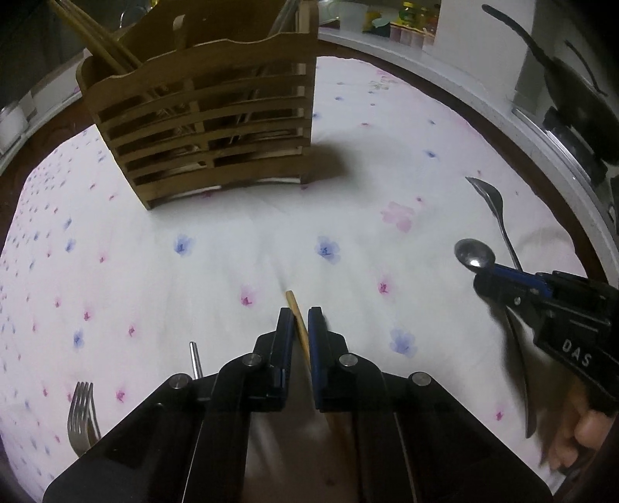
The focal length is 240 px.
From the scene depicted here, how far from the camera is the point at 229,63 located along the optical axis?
0.312 ft

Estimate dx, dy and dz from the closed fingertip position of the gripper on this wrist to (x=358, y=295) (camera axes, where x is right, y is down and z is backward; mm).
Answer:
(35, -11, -4)

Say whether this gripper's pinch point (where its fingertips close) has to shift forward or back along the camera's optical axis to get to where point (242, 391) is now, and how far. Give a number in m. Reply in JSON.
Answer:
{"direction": "back", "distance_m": 0.065}

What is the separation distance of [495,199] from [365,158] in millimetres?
146

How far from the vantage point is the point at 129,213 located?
0.548 feet

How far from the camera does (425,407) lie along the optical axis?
0.055 metres

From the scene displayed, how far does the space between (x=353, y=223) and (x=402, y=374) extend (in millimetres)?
102

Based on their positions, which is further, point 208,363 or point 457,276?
point 457,276

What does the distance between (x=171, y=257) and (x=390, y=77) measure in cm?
48.0

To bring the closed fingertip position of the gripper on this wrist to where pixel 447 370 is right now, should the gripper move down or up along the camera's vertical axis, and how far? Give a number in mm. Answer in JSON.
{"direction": "down", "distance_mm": 33}

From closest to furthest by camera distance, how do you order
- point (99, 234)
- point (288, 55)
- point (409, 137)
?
1. point (288, 55)
2. point (99, 234)
3. point (409, 137)

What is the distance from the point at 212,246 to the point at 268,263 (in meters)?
0.040

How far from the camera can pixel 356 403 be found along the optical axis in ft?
0.198

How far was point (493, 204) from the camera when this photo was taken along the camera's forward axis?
177 millimetres

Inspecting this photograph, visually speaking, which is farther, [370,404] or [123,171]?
[123,171]

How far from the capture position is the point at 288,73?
10.8 cm

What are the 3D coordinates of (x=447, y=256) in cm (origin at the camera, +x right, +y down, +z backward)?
(10.7, 0.2, -14.8)

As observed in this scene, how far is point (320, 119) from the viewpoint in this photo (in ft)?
0.790

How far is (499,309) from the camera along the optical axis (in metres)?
0.125

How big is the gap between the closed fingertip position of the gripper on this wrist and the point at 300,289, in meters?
0.016

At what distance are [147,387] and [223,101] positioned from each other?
0.172 m

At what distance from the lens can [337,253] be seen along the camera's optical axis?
14.9cm

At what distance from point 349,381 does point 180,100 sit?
0.164 meters

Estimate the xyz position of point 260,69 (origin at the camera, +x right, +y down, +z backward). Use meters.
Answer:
(-0.021, -0.104, -0.103)

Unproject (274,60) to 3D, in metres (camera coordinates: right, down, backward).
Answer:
(-0.013, -0.106, -0.098)

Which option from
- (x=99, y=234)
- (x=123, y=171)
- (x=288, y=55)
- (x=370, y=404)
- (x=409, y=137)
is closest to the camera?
(x=370, y=404)

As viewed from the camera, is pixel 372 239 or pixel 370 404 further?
pixel 372 239
